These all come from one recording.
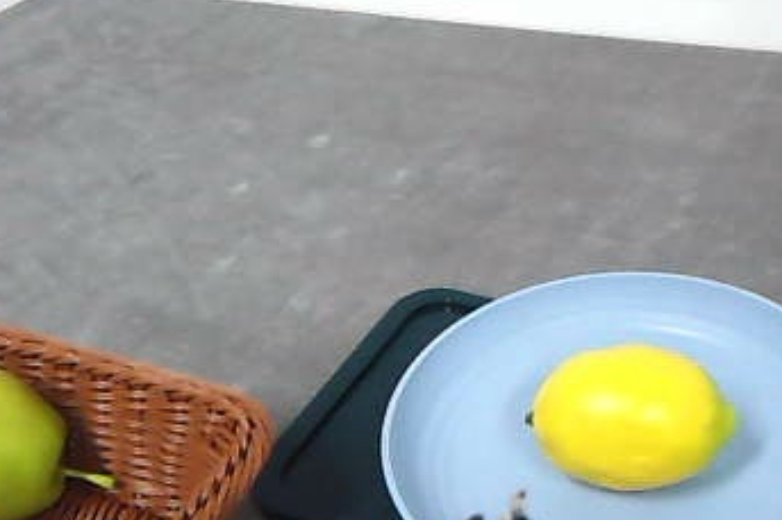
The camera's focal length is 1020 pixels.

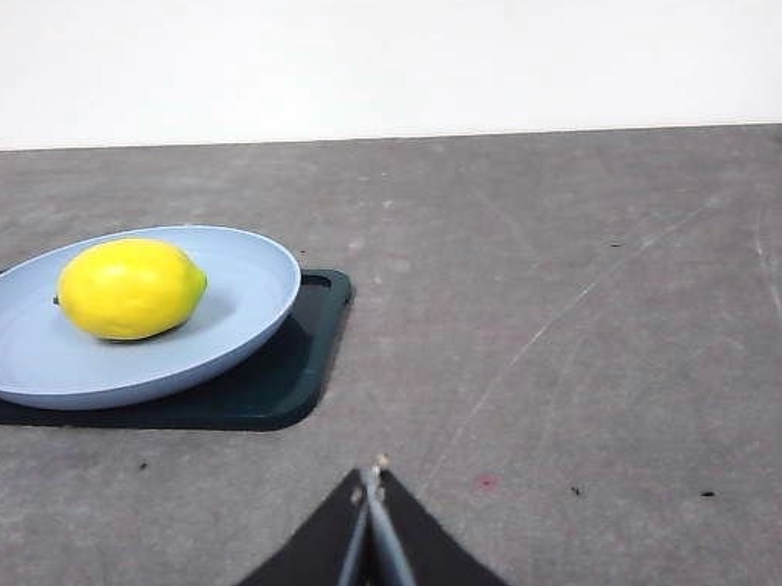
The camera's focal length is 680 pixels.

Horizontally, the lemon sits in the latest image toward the left.
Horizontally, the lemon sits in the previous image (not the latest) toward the right.
